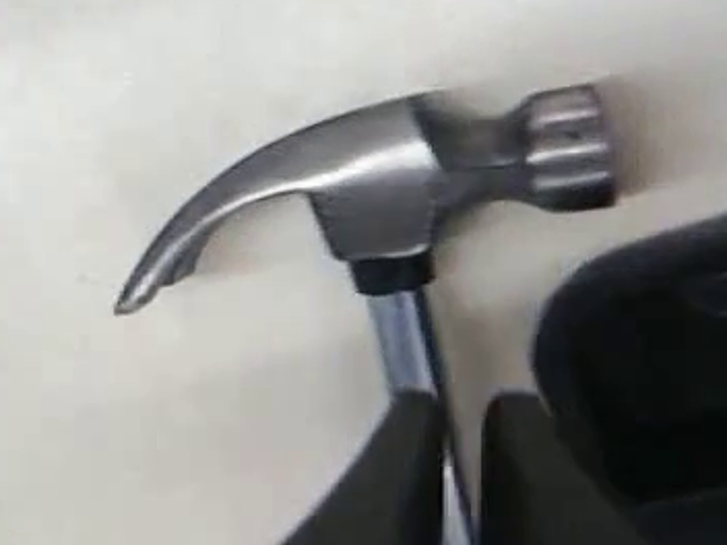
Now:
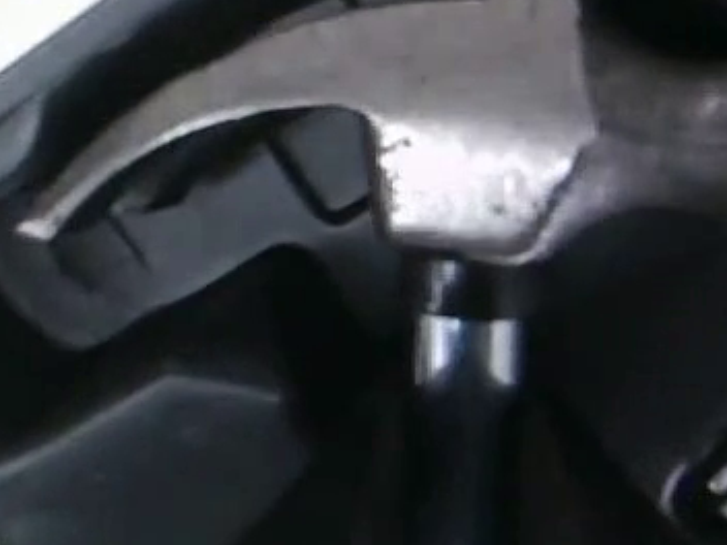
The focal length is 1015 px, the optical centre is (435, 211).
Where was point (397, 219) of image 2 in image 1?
moved
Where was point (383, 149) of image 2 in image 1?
moved
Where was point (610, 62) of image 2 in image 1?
moved
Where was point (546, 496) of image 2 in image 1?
on the gripper
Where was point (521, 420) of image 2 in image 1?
on the gripper
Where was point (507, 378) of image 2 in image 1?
moved
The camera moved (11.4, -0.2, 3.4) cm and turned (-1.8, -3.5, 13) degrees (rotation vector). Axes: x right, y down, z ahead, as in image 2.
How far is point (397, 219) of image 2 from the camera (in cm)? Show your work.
In image 1: it moved, so can't triangulate
Estimated depth ≈ 9.8 cm
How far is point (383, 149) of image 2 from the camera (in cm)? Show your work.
In image 1: it moved, so can't triangulate
Estimated depth ≈ 9.8 cm
